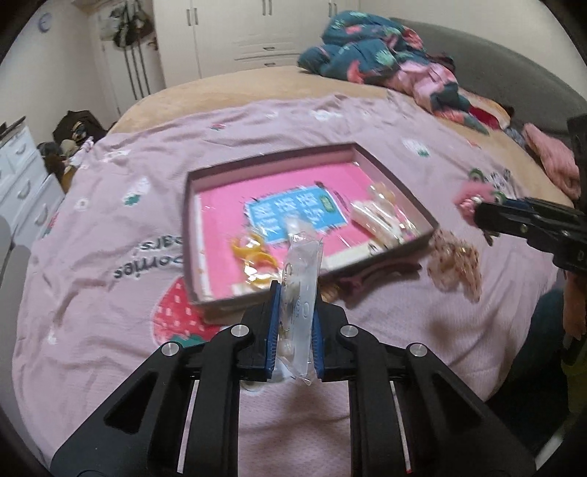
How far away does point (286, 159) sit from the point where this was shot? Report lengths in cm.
Roughly 36.5 cm.
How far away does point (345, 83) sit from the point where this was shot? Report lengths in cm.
Roughly 96.1 cm.
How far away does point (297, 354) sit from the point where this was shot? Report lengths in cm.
Roughly 9.2 cm.
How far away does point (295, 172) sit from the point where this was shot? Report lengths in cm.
Roughly 37.4 cm.
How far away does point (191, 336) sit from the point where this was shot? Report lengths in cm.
Roughly 19.1 cm.
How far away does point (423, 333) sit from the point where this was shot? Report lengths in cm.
Roughly 19.2 cm.
